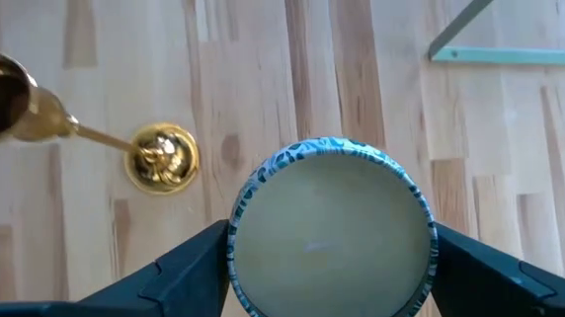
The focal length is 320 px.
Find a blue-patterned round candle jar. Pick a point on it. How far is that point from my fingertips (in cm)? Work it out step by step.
Where the fingertips would meet: pixel (332, 232), depth ≈ 10.9 cm
Blue-patterned round candle jar: pixel (333, 237), depth ≈ 9.3 cm
Ahead = object depth − fingertip depth = 9.3 − 10.9 = -1.6 cm
Right of the fingertips ≈ -0.1 cm
Down from the fingertips ≈ -0.1 cm
Straight-line distance = √(ahead² + right² + down²) = √((-1.6)² + (-0.1)² + (-0.1)²) = 1.6 cm
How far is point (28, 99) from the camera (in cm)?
11.4
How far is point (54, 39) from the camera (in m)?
0.299
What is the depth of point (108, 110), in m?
0.300
